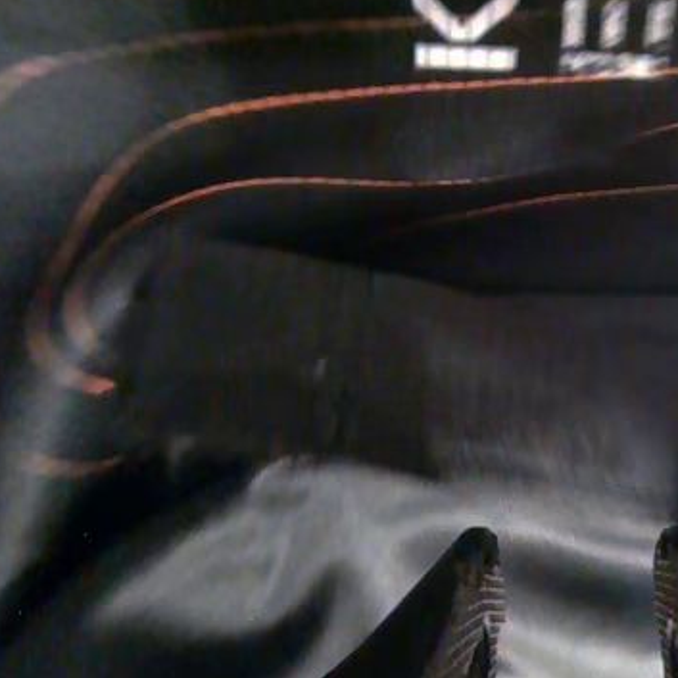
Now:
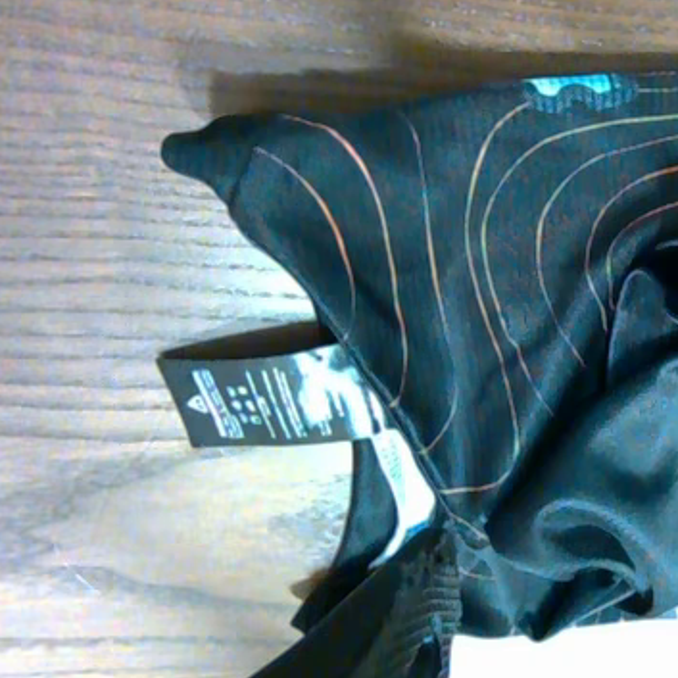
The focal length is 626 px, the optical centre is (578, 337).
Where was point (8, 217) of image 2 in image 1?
out of view
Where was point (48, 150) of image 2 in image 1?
out of view
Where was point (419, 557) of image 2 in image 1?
on the gripper
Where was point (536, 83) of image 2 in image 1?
out of view
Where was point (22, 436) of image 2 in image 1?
out of view
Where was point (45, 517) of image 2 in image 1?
out of view
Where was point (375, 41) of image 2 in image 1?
out of view
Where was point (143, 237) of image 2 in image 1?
out of view
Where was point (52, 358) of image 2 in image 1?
out of view
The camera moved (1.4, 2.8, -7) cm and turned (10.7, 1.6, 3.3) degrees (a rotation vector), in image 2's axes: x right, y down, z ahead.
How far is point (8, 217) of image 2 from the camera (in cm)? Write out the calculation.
Same point in image 1: out of view, so can't triangulate
Estimated depth ≈ 14.4 cm
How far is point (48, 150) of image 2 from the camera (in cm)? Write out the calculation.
Same point in image 1: out of view, so can't triangulate
Estimated depth ≈ 14.0 cm
